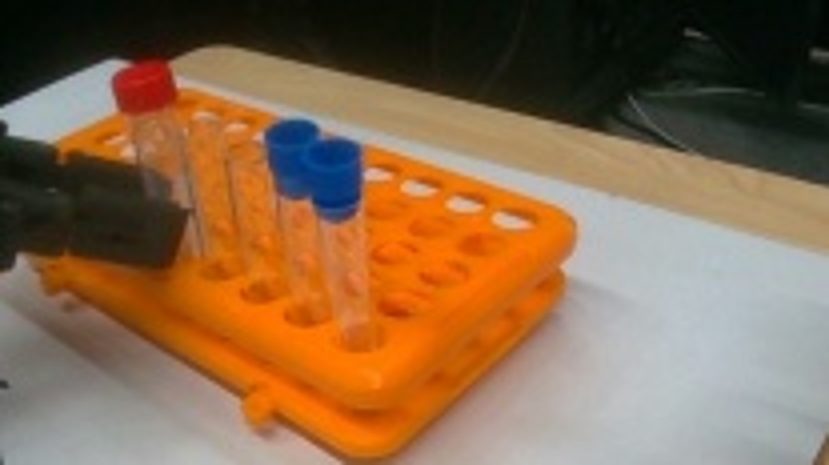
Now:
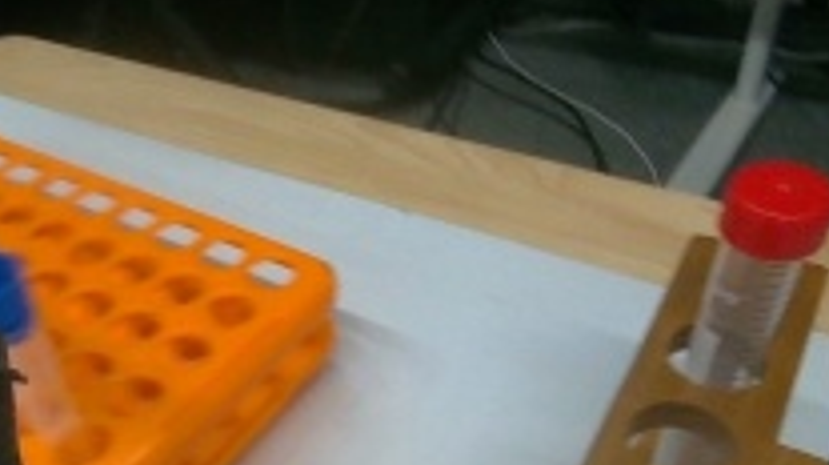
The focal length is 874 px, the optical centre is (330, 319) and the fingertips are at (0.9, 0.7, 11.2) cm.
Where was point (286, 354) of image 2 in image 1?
[524, 293]
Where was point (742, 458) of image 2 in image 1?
out of view
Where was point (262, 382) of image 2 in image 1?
[503, 314]
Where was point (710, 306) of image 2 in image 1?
out of view
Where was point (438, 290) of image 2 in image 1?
[652, 262]
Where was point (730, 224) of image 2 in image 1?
out of view
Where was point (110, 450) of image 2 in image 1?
[388, 343]
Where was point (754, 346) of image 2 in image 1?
out of view
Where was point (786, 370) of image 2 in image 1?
out of view
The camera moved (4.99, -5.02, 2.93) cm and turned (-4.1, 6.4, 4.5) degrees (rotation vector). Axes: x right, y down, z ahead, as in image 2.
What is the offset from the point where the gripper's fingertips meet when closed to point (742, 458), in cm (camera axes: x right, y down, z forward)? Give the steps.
Match in image 1: out of view, so can't triangulate
Estimated depth ≈ 18.3 cm
Right of the camera = (x − centre x) × depth / focal length = (742 − 330) × 18.3 / 874 = 8.6 cm
Down from the camera = (y − centre y) × depth / focal length = (458 − 319) × 18.3 / 874 = 2.9 cm
From the fingertips = (right, down, depth) − fingertips = (8.6, 2.9, 18.3) − (0.9, 0.7, 11.2) = (7.7, 2.2, 7.1) cm
Would closing now pinch that exact spot? no
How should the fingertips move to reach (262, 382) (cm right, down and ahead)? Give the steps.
Match in image 1: (503, 314)
Lens distortion: small
Without the rotation = (503, 314) rotated by (4.1, -6.4, -4.5) degrees = (400, 242)
Disparity in y = 242 − 382 = -140 px
Pixels from centre = 242 − 319 = -77 px
Depth = (focal length × move down − pixels from centre × move ahead) / disparity = (874 × (-5.02) − (-77) × 2.93) / (-140) = (-4387.48 − (-225.61)) / (-140) = -4161.87 / (-140) = 29.7 cm
Right of the camera = (x − centre x) × depth / focal length = (262 − 330) × 29.7 / 874 = -2.3 cm
Down from the camera = (y − centre y) × depth / focal length = (382 − 319) × 29.7 / 874 = 2.1 cm
From the fingertips = (right, down, depth) − fingertips = (-2.3, 2.1, 29.7) − (0.9, 0.7, 11.2) = (-3.2, 1.4, 18.5) cm
Would closing now pinch that exact spot? no
